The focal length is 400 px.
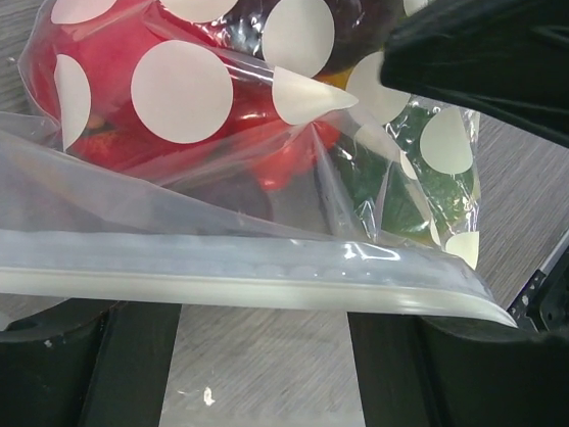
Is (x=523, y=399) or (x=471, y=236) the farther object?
(x=471, y=236)

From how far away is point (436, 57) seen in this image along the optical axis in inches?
3.83

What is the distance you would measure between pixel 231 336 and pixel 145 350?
11.5cm

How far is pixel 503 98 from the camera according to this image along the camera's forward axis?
0.10 metres

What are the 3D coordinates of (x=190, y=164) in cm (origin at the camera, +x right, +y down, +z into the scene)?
(-3.0, -1.6, 12.8)

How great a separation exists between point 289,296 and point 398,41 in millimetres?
70

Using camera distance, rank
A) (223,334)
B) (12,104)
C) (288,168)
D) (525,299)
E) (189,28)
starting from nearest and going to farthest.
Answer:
(189,28) → (288,168) → (12,104) → (223,334) → (525,299)

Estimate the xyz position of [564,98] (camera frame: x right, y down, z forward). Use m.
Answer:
(0.068, -0.028, 0.098)

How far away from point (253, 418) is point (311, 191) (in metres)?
0.14

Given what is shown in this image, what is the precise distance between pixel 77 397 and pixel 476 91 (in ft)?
0.36

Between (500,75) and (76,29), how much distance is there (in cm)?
12.0

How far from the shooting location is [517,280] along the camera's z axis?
34.4 cm

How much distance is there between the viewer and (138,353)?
0.10 metres

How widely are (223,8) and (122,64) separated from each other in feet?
0.12

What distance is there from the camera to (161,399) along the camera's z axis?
119mm

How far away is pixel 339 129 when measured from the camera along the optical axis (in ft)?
0.47

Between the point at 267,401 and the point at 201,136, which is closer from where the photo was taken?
the point at 201,136

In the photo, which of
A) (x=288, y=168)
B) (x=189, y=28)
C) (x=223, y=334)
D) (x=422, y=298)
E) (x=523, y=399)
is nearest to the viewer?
(x=523, y=399)

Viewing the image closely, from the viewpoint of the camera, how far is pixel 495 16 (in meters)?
0.09

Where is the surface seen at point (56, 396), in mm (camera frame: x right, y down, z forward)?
(-35, 28, 60)

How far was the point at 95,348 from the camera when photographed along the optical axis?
0.238 feet

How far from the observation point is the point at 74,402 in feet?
0.21

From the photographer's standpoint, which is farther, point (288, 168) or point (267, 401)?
point (267, 401)
